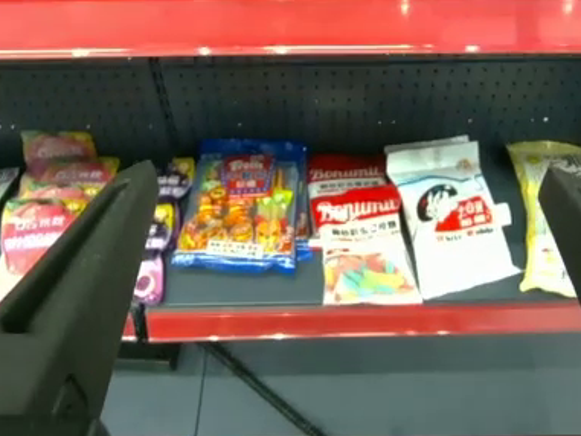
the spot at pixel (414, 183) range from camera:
68.8 centimeters
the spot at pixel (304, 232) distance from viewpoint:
69.2 centimeters
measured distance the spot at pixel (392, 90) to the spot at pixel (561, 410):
67.7 centimeters
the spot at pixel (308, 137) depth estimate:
78.5 centimeters
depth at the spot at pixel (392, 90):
72.2 centimeters
